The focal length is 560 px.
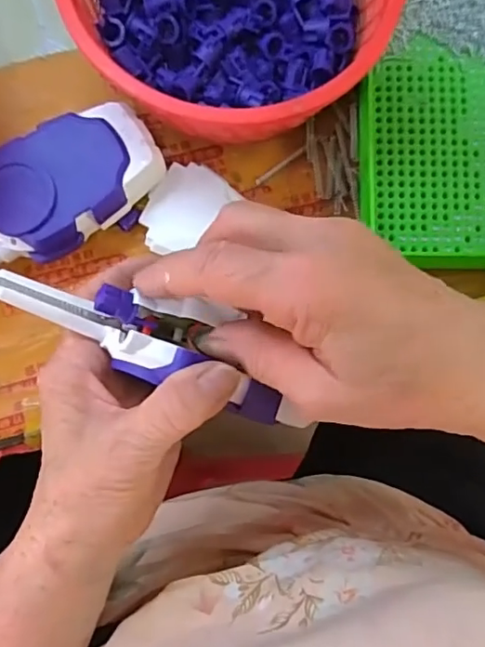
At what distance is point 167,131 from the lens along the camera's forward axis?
36.8cm

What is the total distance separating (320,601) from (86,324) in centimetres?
17.1

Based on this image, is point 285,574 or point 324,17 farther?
point 324,17

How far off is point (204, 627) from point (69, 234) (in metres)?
0.224

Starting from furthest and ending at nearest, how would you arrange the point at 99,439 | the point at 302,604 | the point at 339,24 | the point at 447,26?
1. the point at 447,26
2. the point at 339,24
3. the point at 302,604
4. the point at 99,439

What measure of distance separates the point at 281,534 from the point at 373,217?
20.5 centimetres

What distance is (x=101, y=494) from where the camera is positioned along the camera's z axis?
229mm

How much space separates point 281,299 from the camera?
0.194 metres

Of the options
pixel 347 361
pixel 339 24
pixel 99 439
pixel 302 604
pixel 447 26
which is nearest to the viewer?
pixel 347 361

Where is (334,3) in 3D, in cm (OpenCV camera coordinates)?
(5.4, -18.5, 34.0)

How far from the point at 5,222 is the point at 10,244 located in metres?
0.012

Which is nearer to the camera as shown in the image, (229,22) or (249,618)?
(249,618)

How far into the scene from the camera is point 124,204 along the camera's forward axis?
1.102ft

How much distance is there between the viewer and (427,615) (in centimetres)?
20.3

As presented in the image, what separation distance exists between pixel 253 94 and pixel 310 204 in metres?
0.073

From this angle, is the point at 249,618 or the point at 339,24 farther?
the point at 339,24

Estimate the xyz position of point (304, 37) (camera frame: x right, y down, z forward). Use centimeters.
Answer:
(3.7, -16.9, 34.6)

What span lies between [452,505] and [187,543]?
0.770ft

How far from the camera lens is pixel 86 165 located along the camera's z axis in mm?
324

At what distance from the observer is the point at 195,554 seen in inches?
12.94

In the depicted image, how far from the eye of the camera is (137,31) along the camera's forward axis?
1.122ft

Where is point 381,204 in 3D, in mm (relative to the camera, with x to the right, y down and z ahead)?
(87, -74, 354)

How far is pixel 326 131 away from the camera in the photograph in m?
0.369
